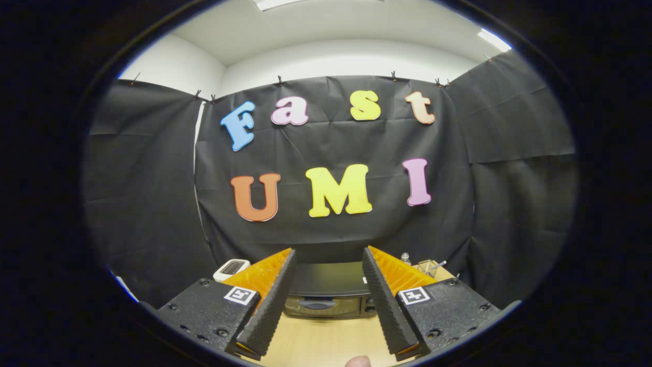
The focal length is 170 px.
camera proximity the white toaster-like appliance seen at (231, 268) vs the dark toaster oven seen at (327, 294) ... dark toaster oven
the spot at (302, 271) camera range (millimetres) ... 541
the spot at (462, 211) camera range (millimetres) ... 787
